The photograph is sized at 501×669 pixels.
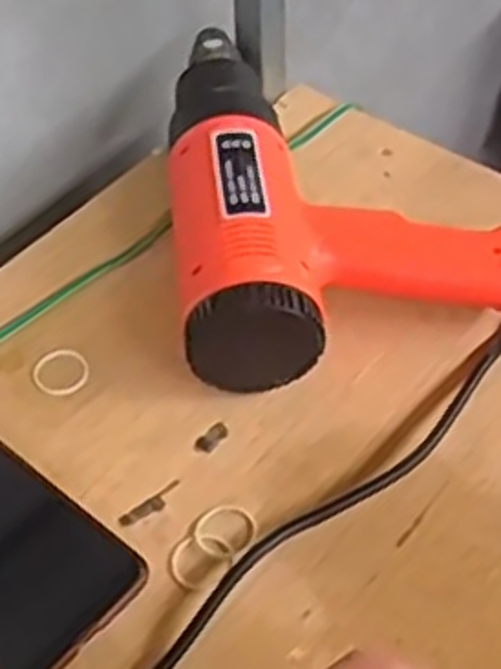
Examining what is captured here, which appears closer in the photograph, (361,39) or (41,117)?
(41,117)

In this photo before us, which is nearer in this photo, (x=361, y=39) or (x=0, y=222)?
(x=0, y=222)

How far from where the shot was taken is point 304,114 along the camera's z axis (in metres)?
0.744

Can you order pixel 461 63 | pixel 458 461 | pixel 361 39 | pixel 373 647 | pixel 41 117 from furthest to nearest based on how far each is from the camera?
pixel 461 63 > pixel 361 39 > pixel 41 117 > pixel 458 461 > pixel 373 647

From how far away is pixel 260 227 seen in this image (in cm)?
56.3

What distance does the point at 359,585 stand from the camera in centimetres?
50.6

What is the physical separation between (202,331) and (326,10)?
21.39 inches

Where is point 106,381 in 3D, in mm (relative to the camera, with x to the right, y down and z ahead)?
(-76, 24, 590)

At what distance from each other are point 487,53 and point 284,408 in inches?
35.51

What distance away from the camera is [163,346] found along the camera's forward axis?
0.603m

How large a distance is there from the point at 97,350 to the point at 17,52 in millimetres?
207

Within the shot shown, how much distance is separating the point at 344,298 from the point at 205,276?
105 millimetres

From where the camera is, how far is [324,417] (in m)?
0.568

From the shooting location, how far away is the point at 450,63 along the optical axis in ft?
4.063

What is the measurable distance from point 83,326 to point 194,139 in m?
0.122

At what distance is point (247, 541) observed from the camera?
0.521 meters

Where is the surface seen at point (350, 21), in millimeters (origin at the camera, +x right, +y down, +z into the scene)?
(96, -302, 1026)

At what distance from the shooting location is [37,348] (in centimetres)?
60.4

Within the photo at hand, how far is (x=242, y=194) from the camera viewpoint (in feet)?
1.894

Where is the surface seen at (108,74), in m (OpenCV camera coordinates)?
(-0.100, -0.183, 0.758)

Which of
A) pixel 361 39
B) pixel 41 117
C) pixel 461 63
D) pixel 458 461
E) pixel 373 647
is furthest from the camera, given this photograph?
pixel 461 63

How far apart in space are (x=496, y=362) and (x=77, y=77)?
1.135 ft

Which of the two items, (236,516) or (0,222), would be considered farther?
(0,222)
